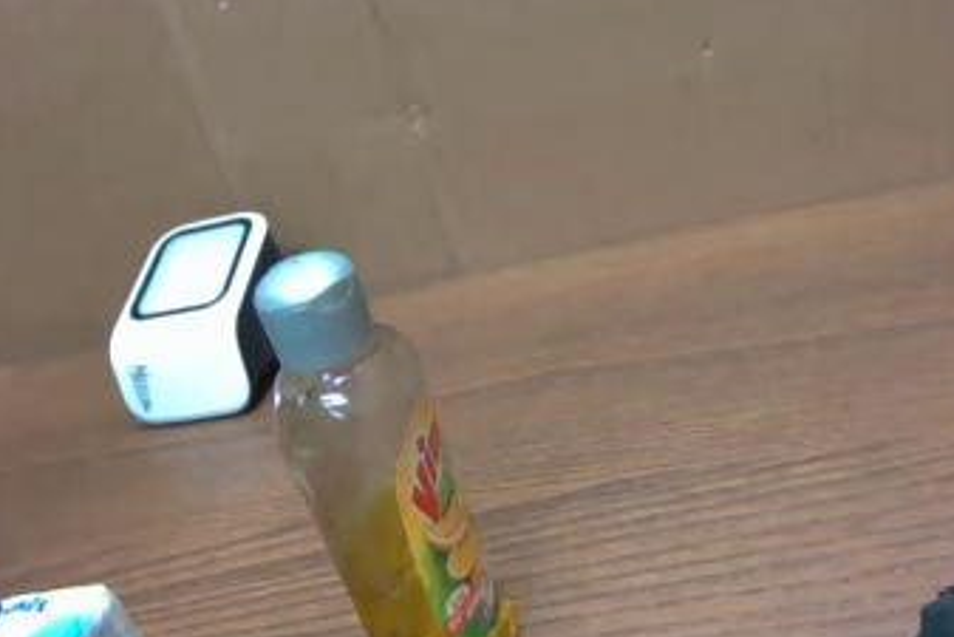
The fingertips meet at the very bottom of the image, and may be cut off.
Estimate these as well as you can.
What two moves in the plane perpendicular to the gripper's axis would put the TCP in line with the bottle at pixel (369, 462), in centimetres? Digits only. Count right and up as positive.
(-3, -9)
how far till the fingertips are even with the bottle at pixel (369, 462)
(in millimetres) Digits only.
158
